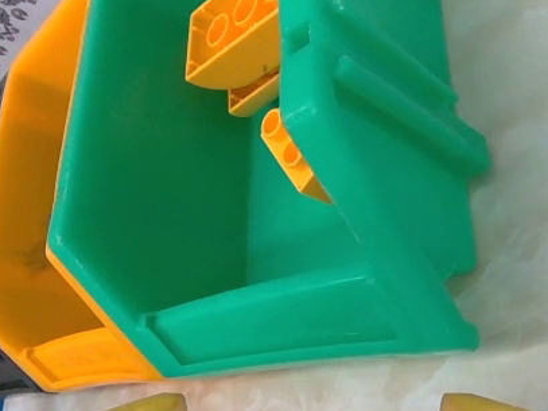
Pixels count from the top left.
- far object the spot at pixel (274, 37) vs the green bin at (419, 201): spot at pixel (274, 37)
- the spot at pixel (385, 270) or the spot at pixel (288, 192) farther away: spot at pixel (288, 192)
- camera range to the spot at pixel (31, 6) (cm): 55
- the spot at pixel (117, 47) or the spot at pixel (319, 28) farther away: spot at pixel (117, 47)
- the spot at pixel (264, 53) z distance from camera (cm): 18
